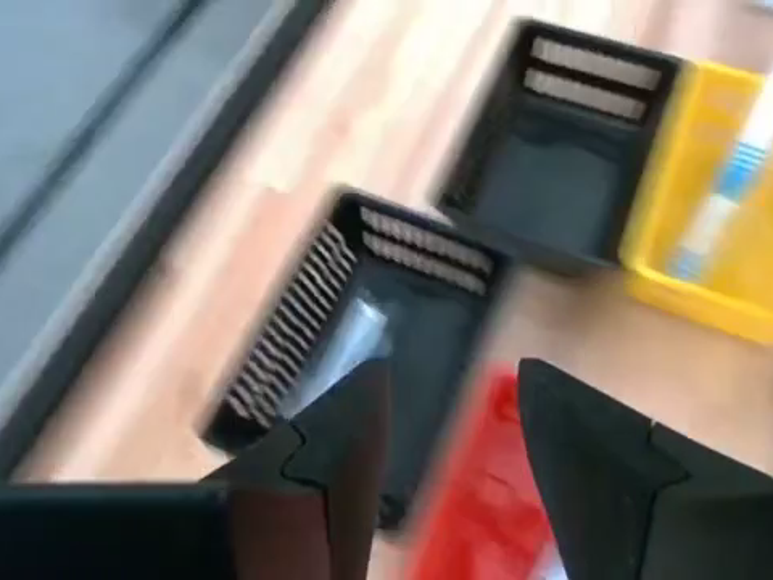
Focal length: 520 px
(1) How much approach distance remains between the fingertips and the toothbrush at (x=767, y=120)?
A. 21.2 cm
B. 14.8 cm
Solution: A
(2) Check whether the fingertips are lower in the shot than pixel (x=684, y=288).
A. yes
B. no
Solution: A
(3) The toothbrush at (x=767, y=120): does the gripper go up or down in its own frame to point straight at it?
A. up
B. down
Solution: A
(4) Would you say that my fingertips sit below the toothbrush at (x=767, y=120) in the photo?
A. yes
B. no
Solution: A
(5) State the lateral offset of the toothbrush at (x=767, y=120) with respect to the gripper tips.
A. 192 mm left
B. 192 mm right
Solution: B
